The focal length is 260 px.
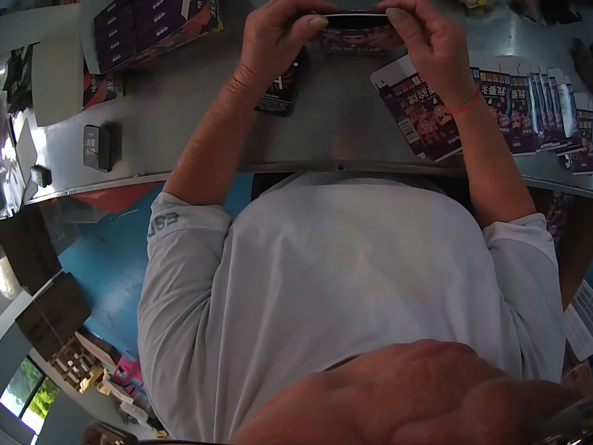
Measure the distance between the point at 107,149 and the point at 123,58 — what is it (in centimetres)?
22.5

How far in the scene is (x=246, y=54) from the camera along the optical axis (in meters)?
0.211

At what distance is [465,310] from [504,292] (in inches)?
2.00

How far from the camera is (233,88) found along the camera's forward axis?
0.235 metres

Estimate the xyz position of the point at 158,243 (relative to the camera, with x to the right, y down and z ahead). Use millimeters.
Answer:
(-146, 21, 240)

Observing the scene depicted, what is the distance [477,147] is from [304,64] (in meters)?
0.238

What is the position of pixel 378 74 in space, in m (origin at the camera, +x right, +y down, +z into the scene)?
(0.106, -0.197, 0.284)

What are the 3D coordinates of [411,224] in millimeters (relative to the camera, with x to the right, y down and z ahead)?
(103, 1, 212)

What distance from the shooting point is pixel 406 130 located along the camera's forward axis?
1.009ft

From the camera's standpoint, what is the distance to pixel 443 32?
144 millimetres

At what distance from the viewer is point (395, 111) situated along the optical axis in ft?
0.987

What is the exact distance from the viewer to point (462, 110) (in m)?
0.200

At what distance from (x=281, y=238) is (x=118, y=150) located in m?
0.446

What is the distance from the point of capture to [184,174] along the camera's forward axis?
267 millimetres

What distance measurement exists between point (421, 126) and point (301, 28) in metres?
0.208

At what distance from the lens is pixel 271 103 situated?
314 millimetres

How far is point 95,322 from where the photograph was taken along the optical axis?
2.250 m

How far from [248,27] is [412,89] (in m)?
0.219
